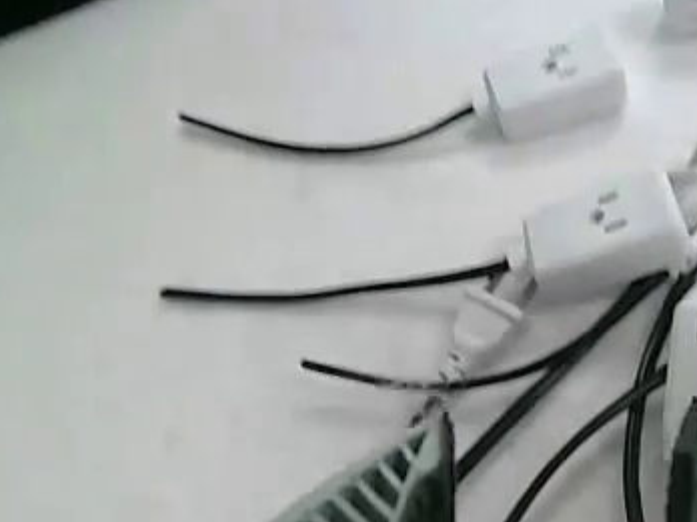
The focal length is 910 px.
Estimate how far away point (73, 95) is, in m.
0.345
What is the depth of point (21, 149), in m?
0.337
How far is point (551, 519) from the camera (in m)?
0.248
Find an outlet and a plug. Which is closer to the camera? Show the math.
Outlet: pixel (619, 233), depth: about 27.8 cm
Plug: pixel (557, 87), depth: about 30.7 cm
Comparison: 27.8 < 30.7
Closer: outlet
